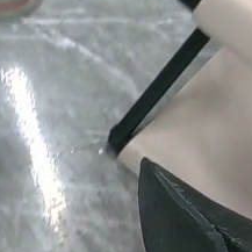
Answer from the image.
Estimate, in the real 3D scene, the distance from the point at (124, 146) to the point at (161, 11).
That's roughly 17.4 cm.
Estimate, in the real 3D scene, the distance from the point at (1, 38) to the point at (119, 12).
That's roughly 13.0 cm.
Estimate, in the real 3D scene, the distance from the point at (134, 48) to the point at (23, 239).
That's roughly 22.4 cm.
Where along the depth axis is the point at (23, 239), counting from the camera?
Roughly 38.0 cm from the viewpoint.
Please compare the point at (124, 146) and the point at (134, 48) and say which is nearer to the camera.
Pretty sure it's the point at (124, 146).
